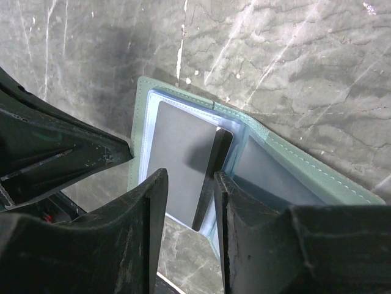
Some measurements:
Q: The sage-green card holder located at column 329, row 177 is on the left or the right of the end effector? Answer in JSON.
A: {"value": "right"}
Q: What distance along the pointing axis separates the jaws from the dark credit card located at column 180, row 161? I need it in millimetres. Answer in JSON.
A: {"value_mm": 13}
Q: How far to the left or right of where the gripper is pointing is the dark credit card located at column 180, row 161? I need it in millimetres. Answer in JSON. Use signs: + is left.
A: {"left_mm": 10}
